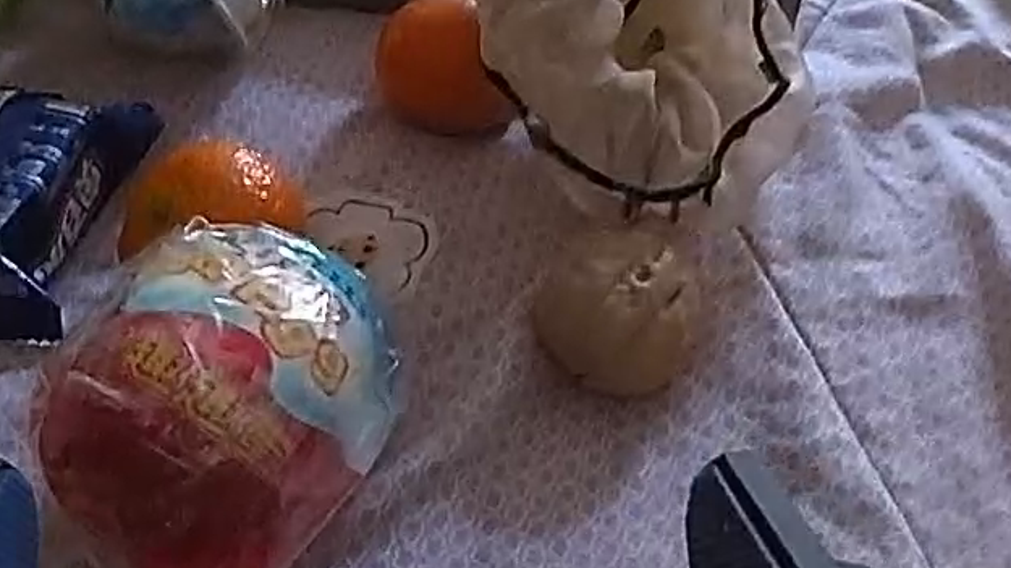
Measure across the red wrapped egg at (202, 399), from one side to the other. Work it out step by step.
True span ≈ 4.9 cm
Edges: (95, 313), (339, 509)
Apparent span = √((339 - 95)² + (509 - 313)²) = 313 px
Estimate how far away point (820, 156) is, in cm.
23.9
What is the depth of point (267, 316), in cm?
15.1
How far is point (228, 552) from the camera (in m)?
0.14
